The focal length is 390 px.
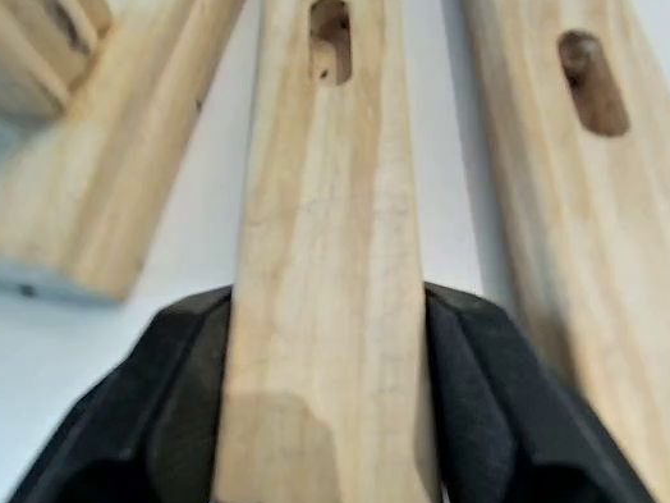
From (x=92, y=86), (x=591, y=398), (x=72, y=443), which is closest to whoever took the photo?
(x=72, y=443)

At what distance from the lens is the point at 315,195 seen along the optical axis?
96mm

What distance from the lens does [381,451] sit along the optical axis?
70mm

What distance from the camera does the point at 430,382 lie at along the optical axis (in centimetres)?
7.8

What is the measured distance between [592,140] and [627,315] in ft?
0.145

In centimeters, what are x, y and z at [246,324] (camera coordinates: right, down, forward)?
(-1.9, 1.6, 8.2)

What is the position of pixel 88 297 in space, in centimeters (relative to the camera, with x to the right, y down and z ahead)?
(-6.4, 1.2, 9.8)

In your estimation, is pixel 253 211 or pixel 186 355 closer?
pixel 186 355

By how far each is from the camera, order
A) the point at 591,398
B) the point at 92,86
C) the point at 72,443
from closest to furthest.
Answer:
the point at 72,443
the point at 591,398
the point at 92,86

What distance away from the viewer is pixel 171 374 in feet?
0.196

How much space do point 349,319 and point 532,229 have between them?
0.166 ft

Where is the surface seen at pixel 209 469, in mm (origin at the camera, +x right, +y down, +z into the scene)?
(-24, 41, 69)

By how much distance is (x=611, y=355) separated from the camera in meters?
0.078

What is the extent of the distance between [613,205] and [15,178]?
13.5 cm

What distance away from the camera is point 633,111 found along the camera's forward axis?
103 millimetres

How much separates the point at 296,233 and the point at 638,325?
0.074m

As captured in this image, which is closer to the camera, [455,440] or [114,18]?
[455,440]

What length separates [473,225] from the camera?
11.4cm

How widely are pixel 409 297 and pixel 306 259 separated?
25 mm

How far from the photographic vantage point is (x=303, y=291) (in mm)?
85

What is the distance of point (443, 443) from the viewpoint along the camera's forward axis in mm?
73

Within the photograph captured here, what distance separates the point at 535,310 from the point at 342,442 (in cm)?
5.6

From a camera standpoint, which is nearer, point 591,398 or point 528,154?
point 591,398
